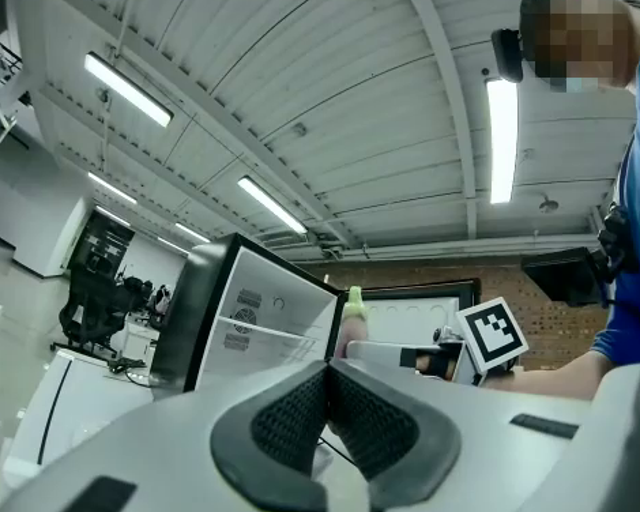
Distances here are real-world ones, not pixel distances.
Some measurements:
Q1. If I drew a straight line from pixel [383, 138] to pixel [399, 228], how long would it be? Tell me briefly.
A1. Somewhere around 1.61 m.

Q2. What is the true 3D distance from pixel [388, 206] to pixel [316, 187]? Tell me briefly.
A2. They're about 1.00 m apart.

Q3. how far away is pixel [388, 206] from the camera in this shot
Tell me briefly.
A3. 2.64 m.

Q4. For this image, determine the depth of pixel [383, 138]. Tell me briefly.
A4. About 1.77 m.

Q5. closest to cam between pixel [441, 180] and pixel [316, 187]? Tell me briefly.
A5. Pixel [441, 180] is nearer.

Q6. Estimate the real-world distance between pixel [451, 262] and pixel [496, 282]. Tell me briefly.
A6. About 0.70 m, straight-line.

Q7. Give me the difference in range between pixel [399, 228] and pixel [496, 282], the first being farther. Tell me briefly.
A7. 0.83 m behind.

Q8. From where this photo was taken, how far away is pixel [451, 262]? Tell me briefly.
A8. 2.74 m or so.

